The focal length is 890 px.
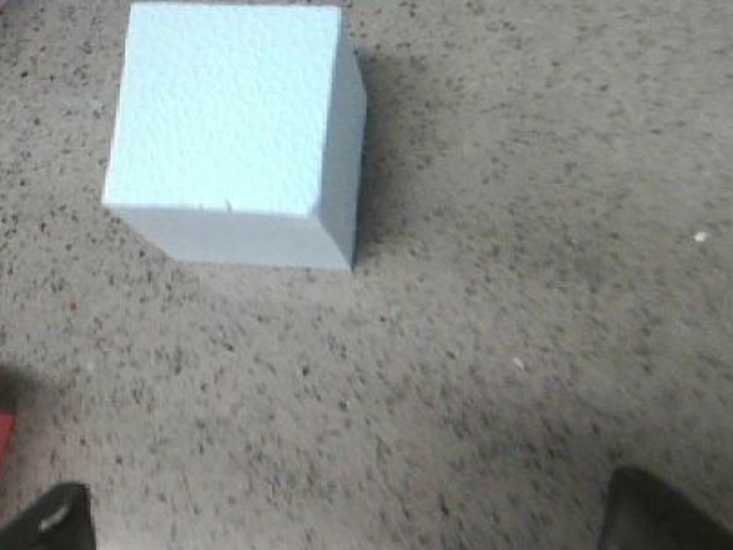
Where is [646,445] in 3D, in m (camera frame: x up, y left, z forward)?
(-0.050, -0.082, 0.264)

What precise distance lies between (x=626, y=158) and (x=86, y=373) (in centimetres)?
18.7

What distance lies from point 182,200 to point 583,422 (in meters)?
0.134

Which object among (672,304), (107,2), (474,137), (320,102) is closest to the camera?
(320,102)

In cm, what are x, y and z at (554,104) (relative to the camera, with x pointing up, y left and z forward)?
(5.5, -6.1, 29.2)

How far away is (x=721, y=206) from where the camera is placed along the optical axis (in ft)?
0.913

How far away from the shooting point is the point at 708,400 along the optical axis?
265mm

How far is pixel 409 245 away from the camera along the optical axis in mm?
287

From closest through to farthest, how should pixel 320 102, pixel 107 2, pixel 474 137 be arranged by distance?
pixel 320 102 < pixel 474 137 < pixel 107 2

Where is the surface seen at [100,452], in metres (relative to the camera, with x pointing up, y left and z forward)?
(-0.057, 0.085, 0.283)

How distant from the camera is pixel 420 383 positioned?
0.906 ft

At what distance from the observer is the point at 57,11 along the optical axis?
322 millimetres

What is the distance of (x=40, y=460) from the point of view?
11.20 inches

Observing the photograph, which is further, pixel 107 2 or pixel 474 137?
pixel 107 2

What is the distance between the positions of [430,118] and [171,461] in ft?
0.456

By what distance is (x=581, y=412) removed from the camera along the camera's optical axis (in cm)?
26.8

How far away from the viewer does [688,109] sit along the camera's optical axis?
28.7 cm

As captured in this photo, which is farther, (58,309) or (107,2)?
(107,2)

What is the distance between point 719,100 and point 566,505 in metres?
0.135

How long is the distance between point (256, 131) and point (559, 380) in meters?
0.118

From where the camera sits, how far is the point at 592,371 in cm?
27.1

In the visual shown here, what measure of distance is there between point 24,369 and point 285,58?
0.138m
